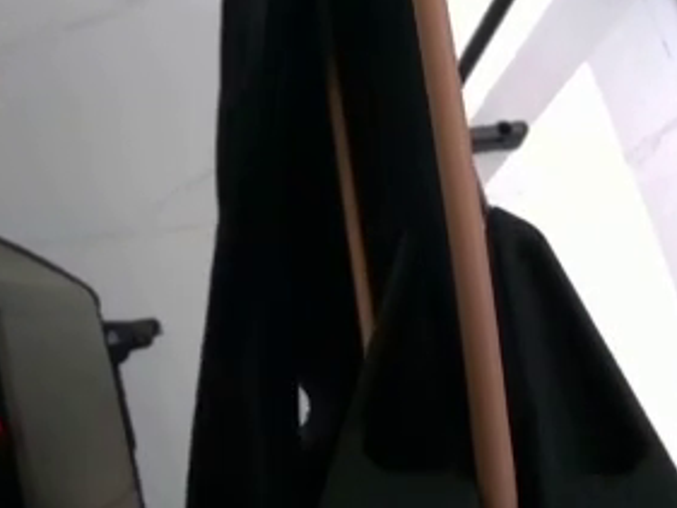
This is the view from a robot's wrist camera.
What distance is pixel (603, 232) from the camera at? 4.2ft
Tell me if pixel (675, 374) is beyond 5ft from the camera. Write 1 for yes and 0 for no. 0
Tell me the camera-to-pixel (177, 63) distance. 4.0ft
